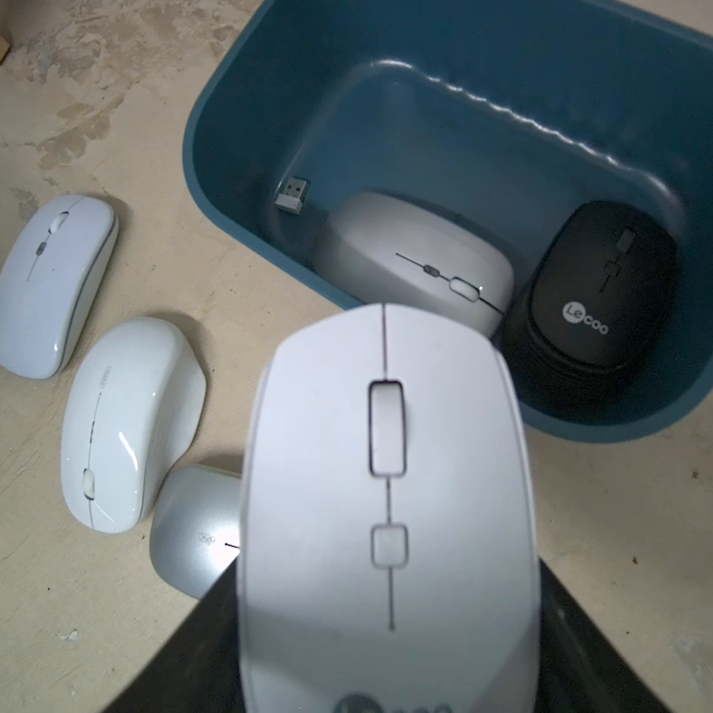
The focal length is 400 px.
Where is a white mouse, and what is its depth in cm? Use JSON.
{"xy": [387, 583], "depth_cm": 6.7}
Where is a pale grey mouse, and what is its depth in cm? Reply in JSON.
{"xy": [193, 548], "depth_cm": 19.9}
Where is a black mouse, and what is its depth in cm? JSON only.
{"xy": [589, 313], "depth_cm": 18.1}
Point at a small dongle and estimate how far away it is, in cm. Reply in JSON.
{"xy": [292, 191], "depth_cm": 24.4}
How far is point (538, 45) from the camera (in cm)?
19.9
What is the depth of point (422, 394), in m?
0.08
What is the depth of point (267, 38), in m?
0.21
